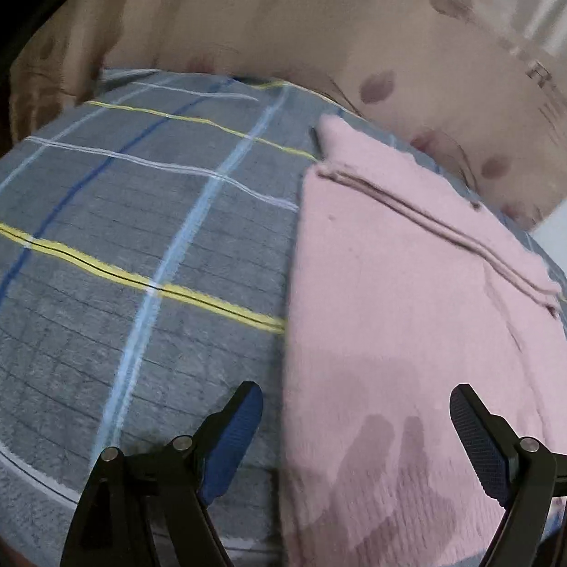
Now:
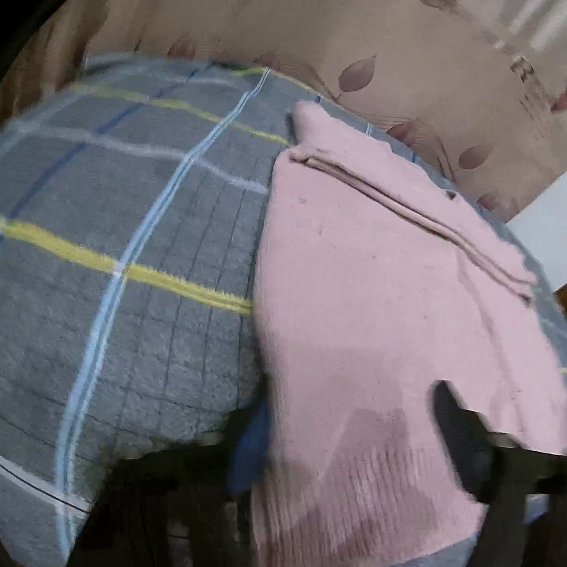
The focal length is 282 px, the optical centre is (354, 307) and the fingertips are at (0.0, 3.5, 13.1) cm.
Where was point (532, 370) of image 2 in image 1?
[556, 381]
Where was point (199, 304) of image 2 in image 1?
[235, 324]
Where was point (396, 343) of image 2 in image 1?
[424, 357]
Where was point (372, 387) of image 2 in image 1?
[397, 399]
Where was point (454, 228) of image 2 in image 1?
[480, 240]
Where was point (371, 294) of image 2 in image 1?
[401, 309]
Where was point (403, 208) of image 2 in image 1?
[430, 222]
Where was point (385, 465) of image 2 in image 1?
[405, 471]
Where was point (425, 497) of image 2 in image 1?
[446, 502]
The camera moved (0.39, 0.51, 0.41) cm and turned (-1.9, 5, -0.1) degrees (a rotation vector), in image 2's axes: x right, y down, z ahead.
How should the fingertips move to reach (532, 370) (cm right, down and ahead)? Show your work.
In image 1: (556, 381)
Lens distortion: too large to triangulate
Depth ≈ 27.7 cm
Right of the camera ≈ 20.9 cm
Down from the camera ≈ 7.4 cm
Offset = (right, down, depth) − fingertips = (20.9, 7.4, 27.7) − (0.0, 3.5, 13.1) = (20.9, 3.9, 14.6) cm
Is that point where the fingertips would close? no
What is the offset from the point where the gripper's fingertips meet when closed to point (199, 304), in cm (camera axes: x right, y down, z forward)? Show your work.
In image 1: (235, 324)
Lens distortion: too large to triangulate
Depth ≈ 12.0 cm
Right of the camera ≈ -7.4 cm
Down from the camera ≈ -0.2 cm
Offset = (right, down, depth) − fingertips = (-7.4, -0.2, 12.0) − (0.0, 3.5, 13.1) = (-7.4, -3.7, -1.1) cm
Is that point where the fingertips would close? no
